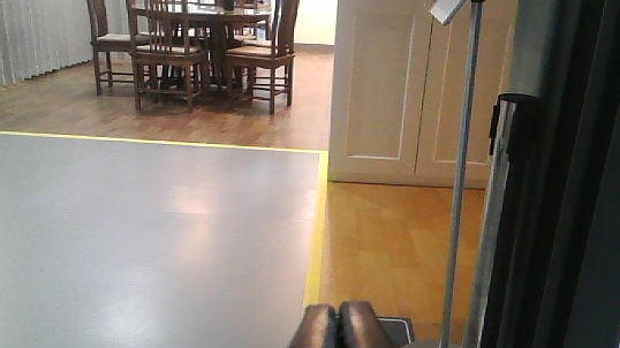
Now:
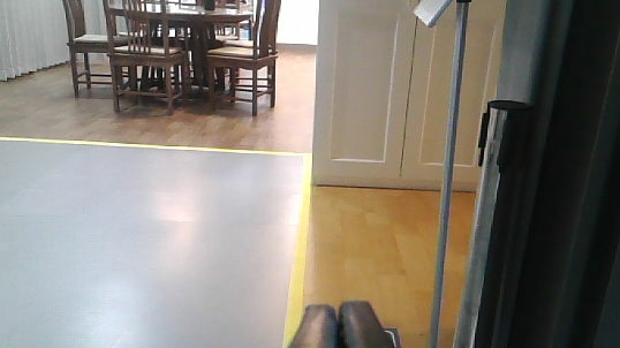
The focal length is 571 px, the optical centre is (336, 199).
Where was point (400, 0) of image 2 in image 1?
[416, 0]
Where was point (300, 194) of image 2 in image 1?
[316, 189]
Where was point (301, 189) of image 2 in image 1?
[317, 185]
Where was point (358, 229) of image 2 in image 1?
[373, 224]
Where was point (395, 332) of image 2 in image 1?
[409, 322]
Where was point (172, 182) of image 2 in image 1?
[192, 177]
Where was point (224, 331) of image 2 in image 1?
[243, 318]
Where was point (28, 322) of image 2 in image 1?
[57, 306]
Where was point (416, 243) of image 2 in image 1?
[430, 238]
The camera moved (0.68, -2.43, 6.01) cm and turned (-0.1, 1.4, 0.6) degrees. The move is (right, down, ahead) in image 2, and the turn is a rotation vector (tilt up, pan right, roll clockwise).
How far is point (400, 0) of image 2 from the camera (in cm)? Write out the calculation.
Same point in image 1: (416, 0)
Lens distortion: small
Corrected for the turn = (416, 0) rotated by (0.1, -1.4, -0.6) degrees = (400, -1)
Parallax in y = -1 - 0 = -1 px, too small to triangulate
Depth ≈ 265.2 cm
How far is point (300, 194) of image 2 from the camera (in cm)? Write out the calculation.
Same point in image 1: (316, 189)
Lens distortion: small
Corrected for the turn = (316, 189) rotated by (0.1, -1.4, -0.6) degrees = (302, 188)
Parallax in y = 188 - 194 = -6 px, too small to triangulate
Depth ≈ 281.8 cm
